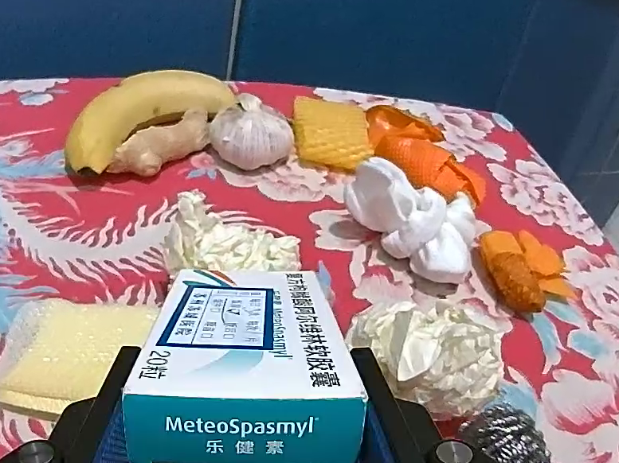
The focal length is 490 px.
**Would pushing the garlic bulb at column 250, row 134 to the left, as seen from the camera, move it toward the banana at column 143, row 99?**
yes

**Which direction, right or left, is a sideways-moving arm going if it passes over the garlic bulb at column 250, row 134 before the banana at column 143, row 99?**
left

